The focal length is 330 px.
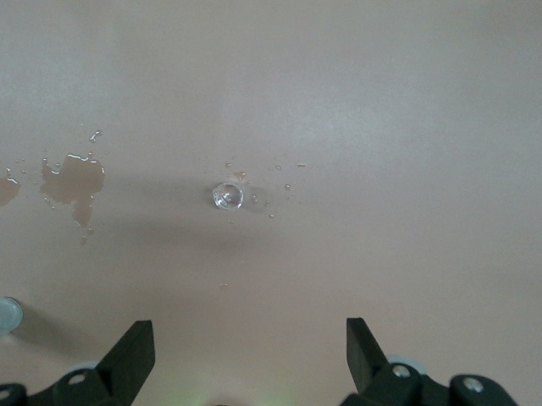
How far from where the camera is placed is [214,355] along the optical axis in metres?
0.686

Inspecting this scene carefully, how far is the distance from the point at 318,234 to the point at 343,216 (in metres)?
0.061

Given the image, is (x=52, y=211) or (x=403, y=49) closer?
(x=403, y=49)

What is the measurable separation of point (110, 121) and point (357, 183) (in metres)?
0.479

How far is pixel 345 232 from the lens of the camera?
2.105ft

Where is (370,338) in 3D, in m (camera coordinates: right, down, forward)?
(0.039, 0.054, 0.132)

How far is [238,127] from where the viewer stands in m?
0.608

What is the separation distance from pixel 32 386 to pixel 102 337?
0.196 metres

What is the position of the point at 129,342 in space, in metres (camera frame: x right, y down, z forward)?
(-0.057, 0.056, 0.130)

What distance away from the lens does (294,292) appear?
2.173 feet

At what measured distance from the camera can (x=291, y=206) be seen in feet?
2.077

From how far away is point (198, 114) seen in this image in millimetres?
604

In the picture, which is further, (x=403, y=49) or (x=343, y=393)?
(x=343, y=393)

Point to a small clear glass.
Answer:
[228, 195]

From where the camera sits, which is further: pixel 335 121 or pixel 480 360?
pixel 480 360

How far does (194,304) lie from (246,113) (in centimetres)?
39.4

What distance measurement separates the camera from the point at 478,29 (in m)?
0.583

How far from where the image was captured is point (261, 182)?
62.5cm
